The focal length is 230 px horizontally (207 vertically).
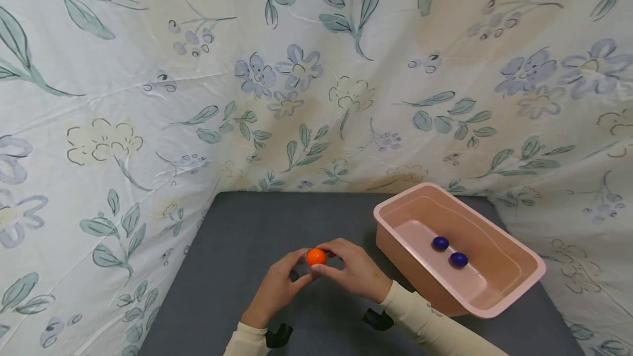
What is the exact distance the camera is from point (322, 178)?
80.4cm

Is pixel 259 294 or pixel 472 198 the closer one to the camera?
pixel 259 294

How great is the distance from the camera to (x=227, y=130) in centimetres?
62.9

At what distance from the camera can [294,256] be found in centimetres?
47.5

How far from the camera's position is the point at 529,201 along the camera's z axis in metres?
0.671

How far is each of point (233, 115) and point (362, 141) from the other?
14.19 inches

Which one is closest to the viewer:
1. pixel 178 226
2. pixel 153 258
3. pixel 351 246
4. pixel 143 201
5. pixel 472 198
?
pixel 351 246

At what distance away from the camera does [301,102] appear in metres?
0.581

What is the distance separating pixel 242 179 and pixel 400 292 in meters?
0.629

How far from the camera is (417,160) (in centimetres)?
71.0

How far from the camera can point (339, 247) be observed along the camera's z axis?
0.450 meters

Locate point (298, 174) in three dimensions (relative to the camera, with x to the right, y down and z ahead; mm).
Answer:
(-57, -14, 786)

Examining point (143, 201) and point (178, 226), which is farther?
point (178, 226)

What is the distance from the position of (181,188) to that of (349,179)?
51.5cm

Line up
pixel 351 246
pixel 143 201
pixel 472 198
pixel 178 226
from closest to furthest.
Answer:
1. pixel 351 246
2. pixel 143 201
3. pixel 178 226
4. pixel 472 198

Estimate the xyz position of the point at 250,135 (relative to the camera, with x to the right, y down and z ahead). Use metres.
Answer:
(-0.179, -0.134, 0.649)

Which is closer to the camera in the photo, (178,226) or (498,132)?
(498,132)

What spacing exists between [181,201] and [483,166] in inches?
35.48

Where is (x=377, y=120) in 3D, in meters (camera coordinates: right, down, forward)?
(0.163, -0.168, 0.607)

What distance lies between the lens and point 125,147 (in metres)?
0.468

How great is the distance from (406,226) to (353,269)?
411 mm

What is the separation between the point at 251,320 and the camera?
417mm

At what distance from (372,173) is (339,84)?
14.09 inches
